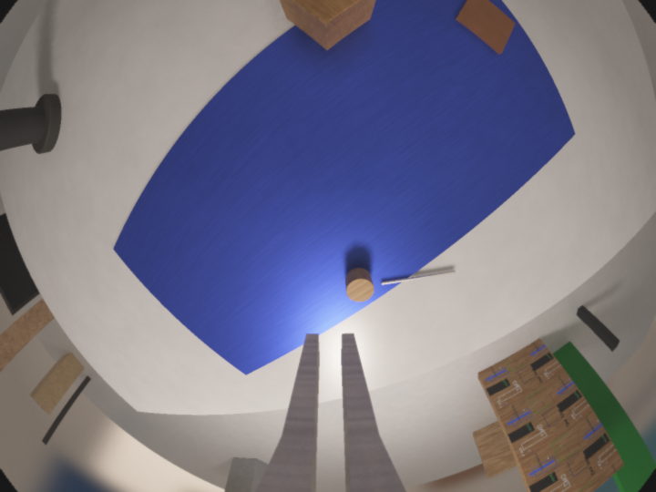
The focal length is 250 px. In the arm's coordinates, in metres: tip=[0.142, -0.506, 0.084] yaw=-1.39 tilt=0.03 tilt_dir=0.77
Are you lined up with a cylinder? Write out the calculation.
Cylinder: pixel (359, 285)
Where the gripper would land: (331, 242)
Offset right in the picture: about 0.023 m
Offset up in the picture: about -0.033 m
Picture right, in the arm's axes = (cos(yaw), sin(yaw)) = (cos(-1.39), sin(-1.39)) = (0.180, -0.984)
Picture up, in the arm's axes = (-sin(yaw), cos(yaw)) = (0.984, 0.180)
Move = offset right * picture right + offset up * picture up = 0.023 * (0.180, -0.984) + (-0.033) * (0.984, 0.180) = (-0.028, -0.029) m
New position = tip + move = (0.142, -0.506) + (-0.028, -0.029) = (0.114, -0.535) m
Distance to move = sqrt((-0.028)^2 + (-0.029)^2) = 0.040 m
Lined up (within 0.02 m)? 0.040 >= 0.02, so no
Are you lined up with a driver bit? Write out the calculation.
Driver bit: pixel (417, 277)
Where the gripper would land: (331, 242)
Offset right in the picture: about 0.084 m
Offset up in the picture: about -0.037 m
Picture right, in the arm's axes = (cos(yaw), sin(yaw)) = (cos(-1.39), sin(-1.39)) = (0.180, -0.984)
Picture up, in the arm's axes = (-sin(yaw), cos(yaw)) = (0.984, 0.180)
Move = offset right * picture right + offset up * picture up = 0.084 * (0.180, -0.984) + (-0.037) * (0.984, 0.180) = (-0.021, -0.089) m
New position = tip + move = (0.142, -0.506) + (-0.021, -0.089) = (0.121, -0.595) m
Distance to move = sqrt((-0.021)^2 + (-0.089)^2) = 0.091 m
Lined up (within 0.02 m)? 0.091 >= 0.02, so no
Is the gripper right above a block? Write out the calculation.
Block: pixel (328, 17)
Where the gripper would land: (331, 242)
Offset right in the picture: about -0.001 m
Offset up in the picture: about 0.173 m
Picture right, in the arm's axes = (cos(yaw), sin(yaw)) = (cos(-1.39), sin(-1.39)) = (0.180, -0.984)
Picture up, in the arm's axes = (-sin(yaw), cos(yaw)) = (0.984, 0.180)
Move = offset right * picture right + offset up * picture up = -0.001 * (0.180, -0.984) + 0.173 * (0.984, 0.180) = (0.170, 0.032) m
New position = tip + move = (0.142, -0.506) + (0.170, 0.032) = (0.312, -0.474) m
Distance to move = sqrt(0.170^2 + 0.032^2) = 0.173 m
Lined up (within 0.02 m)? 0.173 >= 0.02, so no
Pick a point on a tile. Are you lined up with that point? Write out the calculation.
Tile: pixel (486, 24)
Where the gripper would land: (331, 242)
Offset right in the picture: about 0.149 m
Offset up in the picture: about 0.223 m
Picture right, in the arm's axes = (cos(yaw), sin(yaw)) = (cos(-1.39), sin(-1.39)) = (0.180, -0.984)
Picture up, in the arm's axes = (-sin(yaw), cos(yaw)) = (0.984, 0.180)
Move = offset right * picture right + offset up * picture up = 0.149 * (0.180, -0.984) + 0.223 * (0.984, 0.180) = (0.246, -0.106) m
New position = tip + move = (0.142, -0.506) + (0.246, -0.106) = (0.388, -0.612) m
Distance to move = sqrt(0.246^2 + (-0.106)^2) = 0.268 m
Lined up (within 0.02 m)? 0.268 >= 0.02, so no
